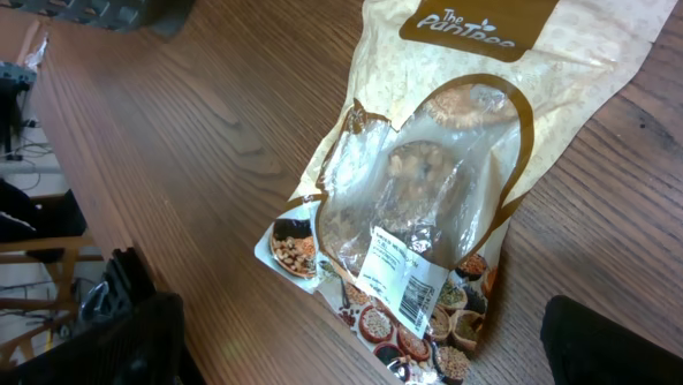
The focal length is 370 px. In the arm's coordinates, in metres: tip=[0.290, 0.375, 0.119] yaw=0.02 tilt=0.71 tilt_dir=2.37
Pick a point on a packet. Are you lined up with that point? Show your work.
Packet: pixel (498, 52)
Where the gripper would land if it went straight down: (476, 255)
Error right in the image ≈ 0.014 m
Error up in the image ≈ 0.099 m
Image right, in the arm's axes = (cos(yaw), sin(yaw)) = (cos(0.02), sin(0.02)) = (1.000, 0.020)
Image up, in the arm's axes = (-sin(yaw), cos(yaw)) = (-0.020, 1.000)
Move = error right × image right + error up × image up = 0.014 × (1.000, 0.020) + 0.099 × (-0.020, 1.000) = (0.012, 0.099) m
Goal = tip + move = (0.290, 0.375) + (0.012, 0.099) = (0.302, 0.474) m
Length of the move = √(0.012² + 0.099²) = 0.100 m
Lined up (within 0.02 m)? 0.100 ≥ 0.02, so no
